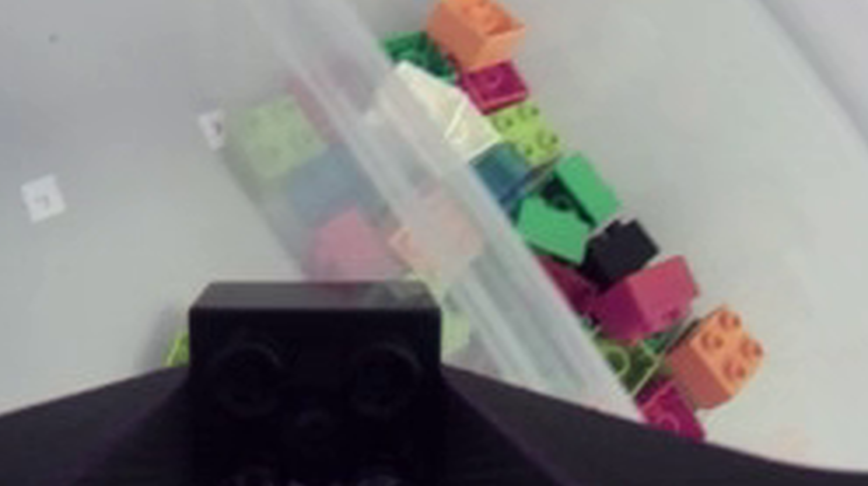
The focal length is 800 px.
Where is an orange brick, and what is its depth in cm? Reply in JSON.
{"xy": [477, 33], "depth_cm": 34.3}
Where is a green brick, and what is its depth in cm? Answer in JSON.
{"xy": [554, 232], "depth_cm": 31.8}
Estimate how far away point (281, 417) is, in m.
0.096
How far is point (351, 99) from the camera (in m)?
0.162
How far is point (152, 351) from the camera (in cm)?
30.0
